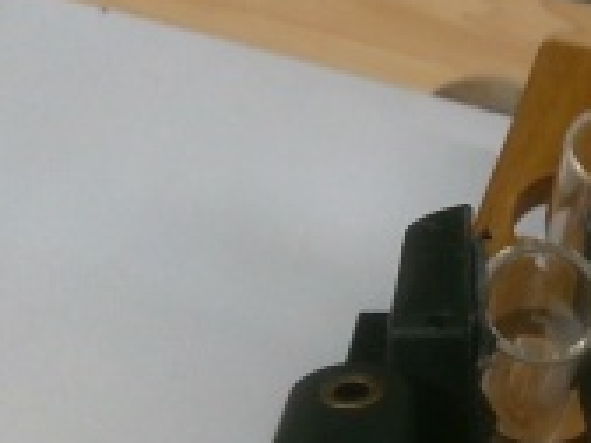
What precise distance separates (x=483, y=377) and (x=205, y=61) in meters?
0.230

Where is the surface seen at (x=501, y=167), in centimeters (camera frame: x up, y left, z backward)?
(0.9, -3.4, -12.3)

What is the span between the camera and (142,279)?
236 mm

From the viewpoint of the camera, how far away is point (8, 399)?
0.717 feet

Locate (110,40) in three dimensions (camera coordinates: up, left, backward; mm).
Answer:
(67, 66, -305)

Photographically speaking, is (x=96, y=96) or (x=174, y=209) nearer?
(x=174, y=209)

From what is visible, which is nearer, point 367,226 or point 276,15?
point 367,226

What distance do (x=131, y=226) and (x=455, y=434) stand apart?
18.6cm

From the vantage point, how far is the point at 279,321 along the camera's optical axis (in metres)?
0.220

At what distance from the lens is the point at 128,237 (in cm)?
24.6

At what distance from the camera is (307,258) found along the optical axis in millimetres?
232

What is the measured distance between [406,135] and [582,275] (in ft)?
0.581

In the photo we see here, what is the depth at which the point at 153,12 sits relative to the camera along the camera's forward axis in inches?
13.61

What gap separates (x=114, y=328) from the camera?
0.745 ft

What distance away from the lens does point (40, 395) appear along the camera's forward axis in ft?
0.714

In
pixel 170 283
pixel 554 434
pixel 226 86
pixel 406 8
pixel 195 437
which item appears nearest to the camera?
pixel 554 434

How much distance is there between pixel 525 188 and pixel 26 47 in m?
0.241
